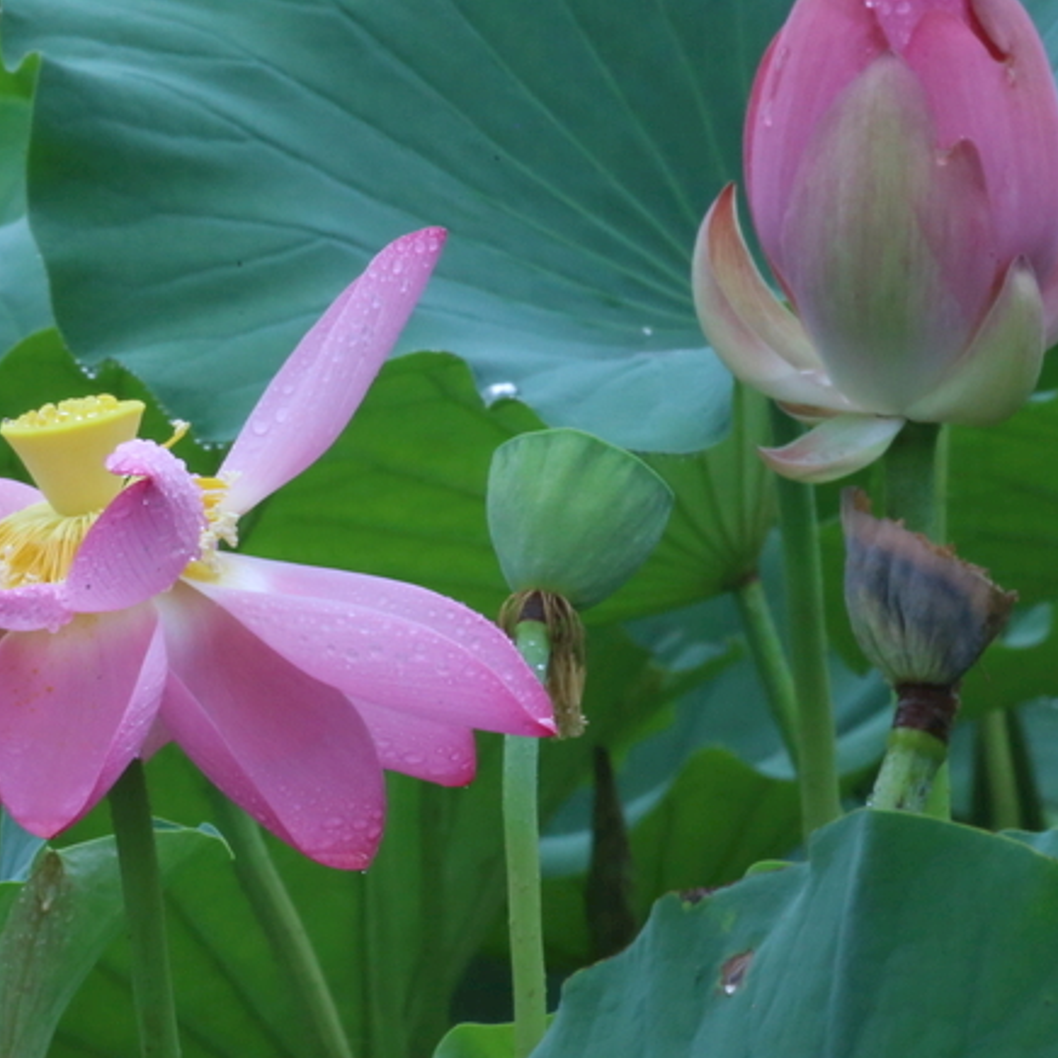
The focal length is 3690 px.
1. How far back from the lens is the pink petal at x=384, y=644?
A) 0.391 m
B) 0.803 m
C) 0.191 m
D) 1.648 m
B)
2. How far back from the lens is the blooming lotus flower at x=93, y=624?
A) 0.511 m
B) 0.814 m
B)
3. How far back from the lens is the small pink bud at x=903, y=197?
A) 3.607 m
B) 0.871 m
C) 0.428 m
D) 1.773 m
B)
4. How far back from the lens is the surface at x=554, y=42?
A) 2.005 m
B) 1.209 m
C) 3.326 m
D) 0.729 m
B)
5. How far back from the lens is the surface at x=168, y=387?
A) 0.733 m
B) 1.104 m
B)
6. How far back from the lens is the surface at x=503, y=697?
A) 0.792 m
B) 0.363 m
A)
